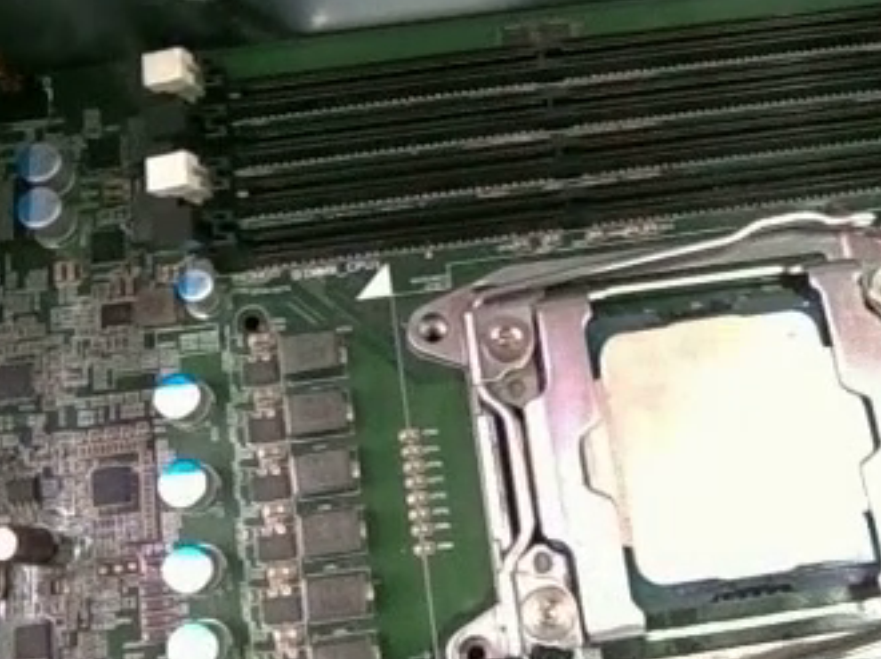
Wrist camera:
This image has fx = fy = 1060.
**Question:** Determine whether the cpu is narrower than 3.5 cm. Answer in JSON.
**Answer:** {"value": false}

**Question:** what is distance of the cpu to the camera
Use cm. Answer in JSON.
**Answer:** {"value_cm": 17.7}

